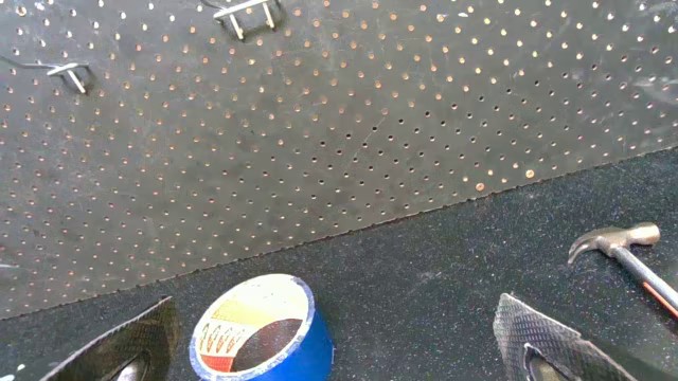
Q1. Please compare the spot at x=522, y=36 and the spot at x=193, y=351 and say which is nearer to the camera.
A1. I'd say the spot at x=193, y=351.

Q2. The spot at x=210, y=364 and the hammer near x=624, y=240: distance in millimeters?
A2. roughly 309 millimeters

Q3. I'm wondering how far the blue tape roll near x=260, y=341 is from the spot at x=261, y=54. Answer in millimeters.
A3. Best guess: 244 millimeters.

